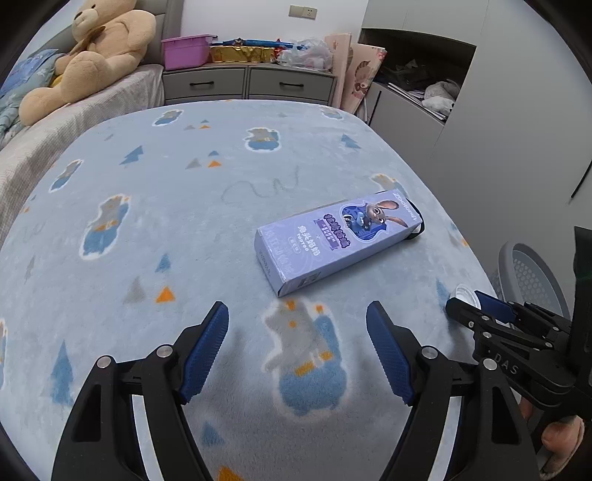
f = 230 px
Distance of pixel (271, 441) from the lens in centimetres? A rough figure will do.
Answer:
around 10 centimeters
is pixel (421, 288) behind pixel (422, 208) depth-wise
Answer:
no
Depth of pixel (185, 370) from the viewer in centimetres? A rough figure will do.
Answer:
around 7 centimeters
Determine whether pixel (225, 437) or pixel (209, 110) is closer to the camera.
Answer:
pixel (225, 437)
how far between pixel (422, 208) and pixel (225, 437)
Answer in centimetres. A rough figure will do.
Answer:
around 32 centimeters
